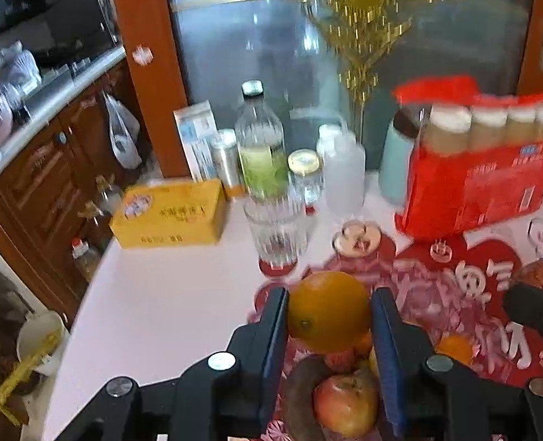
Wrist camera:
The estimated depth of the yellow box @ (171, 213) from the camera is 52 cm.
From the camera's viewpoint, the farther of the table @ (171, 297) and the dark elongated fruit @ (302, 414) is the table.
The camera sees the apple @ (346, 402) at a depth of 27 cm.
Measured from the camera, the farther of the red fruit @ (541, 277) and the bottle @ (260, 147) is the bottle.
From the camera, pixel (372, 30) is more distant than pixel (236, 395) by 38 cm.
The distance from the camera to pixel (126, 119) is 167 cm.
